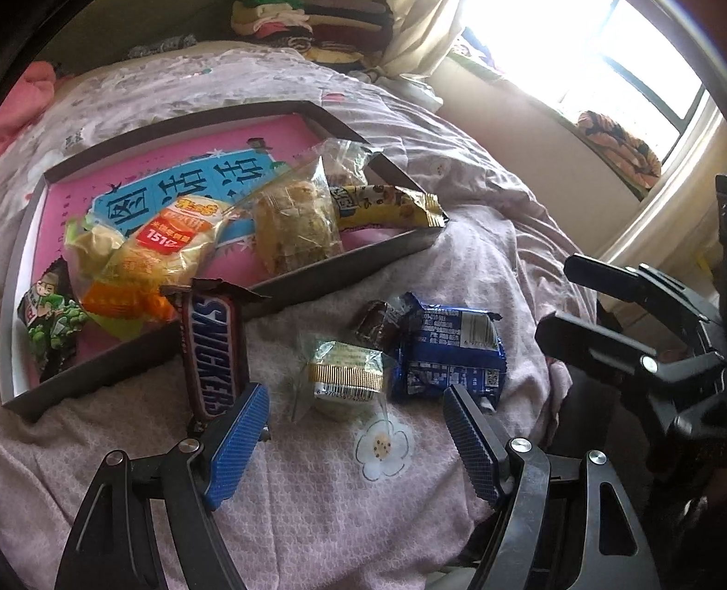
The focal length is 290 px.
How far is the blue packet located at (452,351) from where the picture was taken in millimeters? Return JSON.
=> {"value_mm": 154}
Estimate, in the real 3D scene, the distance from the blue packet located at (452,351) to the yellow packet located at (388,208). Answer in millimeters. Return JSON.
=> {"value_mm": 95}
What's the length of the vector from the brown candy located at (374,319) to the orange bread packet located at (147,259) in millimeters? Return JSON.
=> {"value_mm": 119}
Can you tell me whether the surface at (187,485) or the pink-bottomed tray located at (341,268) is closer to the camera? Return JSON.
=> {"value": "surface at (187,485)"}
Please report the distance between the lens and the orange bread packet located at (147,259). Answer in millimeters. Return JSON.
=> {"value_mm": 94}
